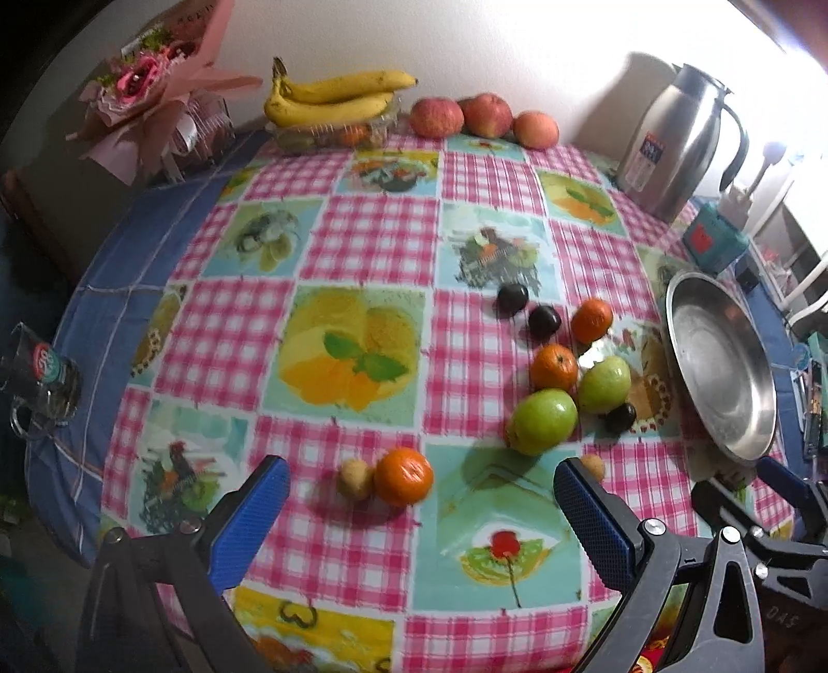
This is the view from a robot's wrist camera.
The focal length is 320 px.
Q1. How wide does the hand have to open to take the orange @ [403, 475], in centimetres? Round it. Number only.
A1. 3

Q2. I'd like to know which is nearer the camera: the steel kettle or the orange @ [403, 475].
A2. orange

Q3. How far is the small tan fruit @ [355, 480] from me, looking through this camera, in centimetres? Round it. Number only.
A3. 17

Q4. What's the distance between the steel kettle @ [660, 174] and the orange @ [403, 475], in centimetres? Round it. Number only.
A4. 50

